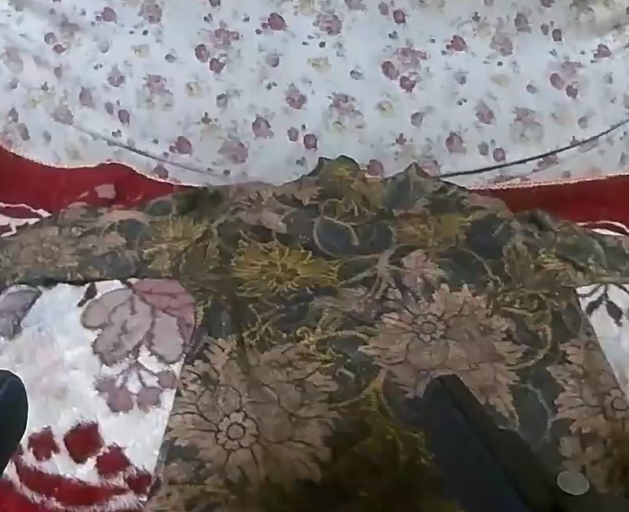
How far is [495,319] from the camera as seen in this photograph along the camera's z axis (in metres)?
0.402

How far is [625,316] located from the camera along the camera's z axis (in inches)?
16.95

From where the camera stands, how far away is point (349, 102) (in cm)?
61.7

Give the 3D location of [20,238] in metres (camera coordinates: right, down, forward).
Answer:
(-0.326, -0.019, 0.475)

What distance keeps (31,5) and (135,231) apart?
45.9cm

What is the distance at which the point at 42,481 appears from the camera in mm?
285

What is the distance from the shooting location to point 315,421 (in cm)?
33.5

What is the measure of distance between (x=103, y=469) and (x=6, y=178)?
0.473 m

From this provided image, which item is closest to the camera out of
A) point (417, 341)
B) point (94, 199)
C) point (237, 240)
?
point (417, 341)

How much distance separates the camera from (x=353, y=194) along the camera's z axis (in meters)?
0.562

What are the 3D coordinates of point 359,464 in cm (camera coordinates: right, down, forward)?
(3.5, 14.0, 31.1)

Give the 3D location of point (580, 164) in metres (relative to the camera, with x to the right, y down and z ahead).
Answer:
(0.391, -0.127, 0.626)

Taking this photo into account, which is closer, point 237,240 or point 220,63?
point 237,240

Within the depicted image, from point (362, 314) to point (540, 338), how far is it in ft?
0.526

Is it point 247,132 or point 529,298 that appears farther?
point 247,132

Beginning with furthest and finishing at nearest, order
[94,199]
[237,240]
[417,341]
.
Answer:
[94,199]
[237,240]
[417,341]

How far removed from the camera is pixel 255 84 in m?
0.613

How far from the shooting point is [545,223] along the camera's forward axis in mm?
519

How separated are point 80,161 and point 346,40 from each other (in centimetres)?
40.7

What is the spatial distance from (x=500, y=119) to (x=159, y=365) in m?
0.531

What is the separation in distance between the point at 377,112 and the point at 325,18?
0.471 ft

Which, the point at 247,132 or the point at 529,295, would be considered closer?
the point at 529,295

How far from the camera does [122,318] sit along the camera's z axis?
40.3 cm
